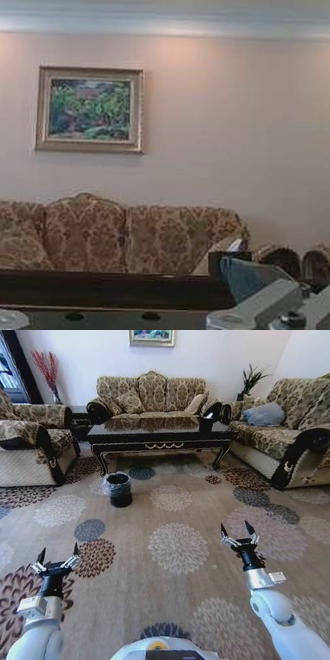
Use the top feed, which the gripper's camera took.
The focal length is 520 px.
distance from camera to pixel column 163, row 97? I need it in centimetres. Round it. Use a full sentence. Pixel column 163, row 97 sits 393 centimetres from the camera.
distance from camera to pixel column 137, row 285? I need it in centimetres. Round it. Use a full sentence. Pixel column 137, row 285 sits 156 centimetres from the camera.
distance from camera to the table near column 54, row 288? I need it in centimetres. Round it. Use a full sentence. The table near column 54, row 288 sits 154 centimetres from the camera.
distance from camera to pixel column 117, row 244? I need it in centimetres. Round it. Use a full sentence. Pixel column 117, row 244 sits 336 centimetres from the camera.
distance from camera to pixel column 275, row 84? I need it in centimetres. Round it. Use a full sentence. Pixel column 275, row 84 sits 409 centimetres from the camera.
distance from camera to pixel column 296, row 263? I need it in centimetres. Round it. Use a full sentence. Pixel column 296, row 263 sits 283 centimetres from the camera.
